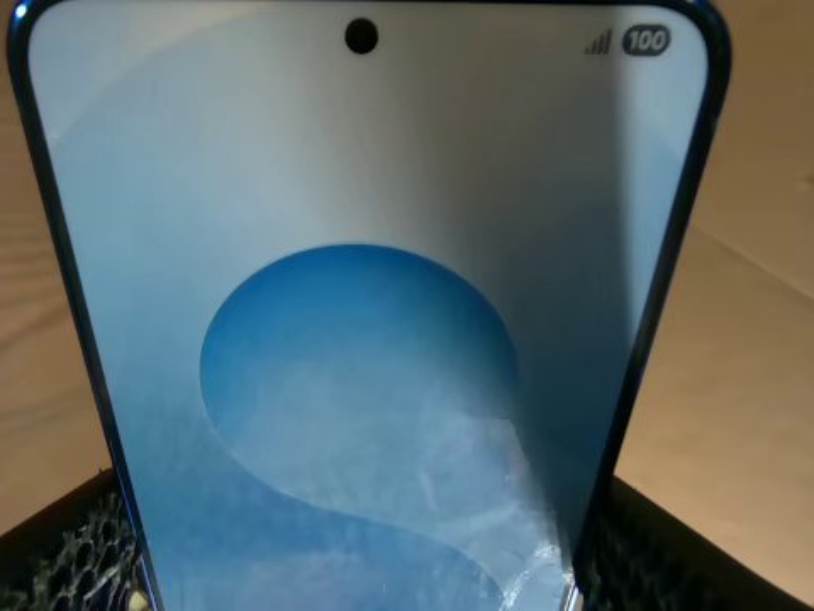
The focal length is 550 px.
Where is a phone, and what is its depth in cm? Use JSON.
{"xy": [370, 185], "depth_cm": 6.4}
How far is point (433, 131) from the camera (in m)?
0.061
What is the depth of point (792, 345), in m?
0.765
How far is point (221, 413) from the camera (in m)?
0.077
